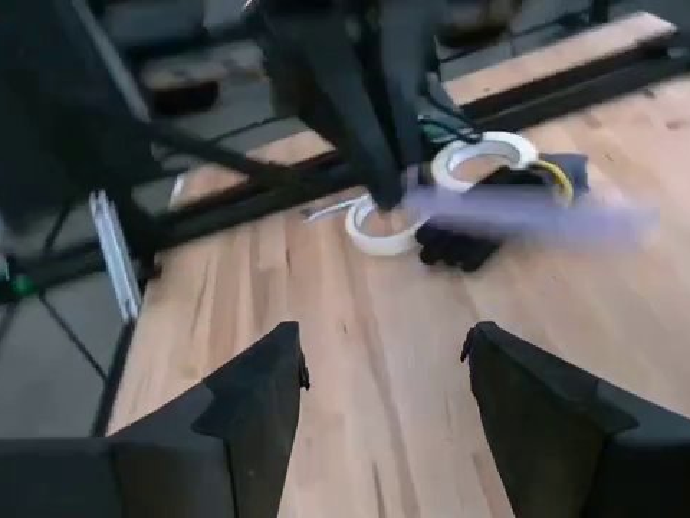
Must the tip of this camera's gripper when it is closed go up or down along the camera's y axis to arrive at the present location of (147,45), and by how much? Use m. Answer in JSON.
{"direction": "up", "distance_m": 0.095}

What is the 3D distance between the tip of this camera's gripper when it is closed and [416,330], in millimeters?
312

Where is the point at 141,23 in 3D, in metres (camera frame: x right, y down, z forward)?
(-0.073, -0.084, 0.165)

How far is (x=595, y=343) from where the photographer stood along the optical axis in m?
0.354

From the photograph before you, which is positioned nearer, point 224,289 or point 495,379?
point 495,379

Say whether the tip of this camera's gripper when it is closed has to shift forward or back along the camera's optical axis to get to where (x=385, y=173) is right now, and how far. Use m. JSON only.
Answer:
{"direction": "forward", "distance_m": 0.074}

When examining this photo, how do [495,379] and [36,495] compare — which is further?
[495,379]

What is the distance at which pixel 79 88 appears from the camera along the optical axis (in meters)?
0.481

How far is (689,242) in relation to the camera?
0.390m

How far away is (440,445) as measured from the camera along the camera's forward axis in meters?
0.336

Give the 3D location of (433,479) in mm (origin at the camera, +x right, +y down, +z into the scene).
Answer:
(61, 153, 321)

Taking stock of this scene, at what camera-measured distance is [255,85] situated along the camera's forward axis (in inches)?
7.87

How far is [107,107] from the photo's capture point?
498mm

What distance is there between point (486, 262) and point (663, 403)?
182 mm

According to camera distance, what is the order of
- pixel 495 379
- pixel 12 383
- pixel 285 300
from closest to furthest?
pixel 495 379
pixel 285 300
pixel 12 383

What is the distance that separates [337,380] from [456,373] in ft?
0.332

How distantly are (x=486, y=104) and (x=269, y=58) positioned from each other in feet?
1.638

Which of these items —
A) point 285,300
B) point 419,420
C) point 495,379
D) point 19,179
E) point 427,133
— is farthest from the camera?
point 19,179

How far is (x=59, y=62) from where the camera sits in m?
0.465

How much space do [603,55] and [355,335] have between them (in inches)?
20.61

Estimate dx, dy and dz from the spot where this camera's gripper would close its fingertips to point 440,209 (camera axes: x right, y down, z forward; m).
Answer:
(0.024, -0.037, 0.062)

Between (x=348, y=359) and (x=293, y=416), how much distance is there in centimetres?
32.6

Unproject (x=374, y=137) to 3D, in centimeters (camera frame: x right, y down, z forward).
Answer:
(1.2, -4.8, 18.3)

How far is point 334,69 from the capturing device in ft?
0.590

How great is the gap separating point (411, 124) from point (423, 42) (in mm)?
34

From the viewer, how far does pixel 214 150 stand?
1.779 ft

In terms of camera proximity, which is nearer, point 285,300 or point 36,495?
point 36,495
